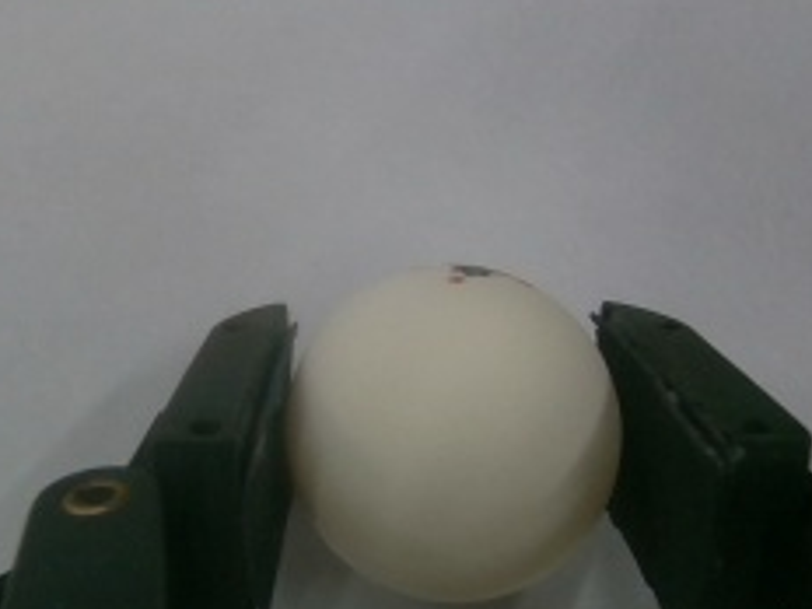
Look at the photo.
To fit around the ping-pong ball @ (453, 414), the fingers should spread 3.3cm.
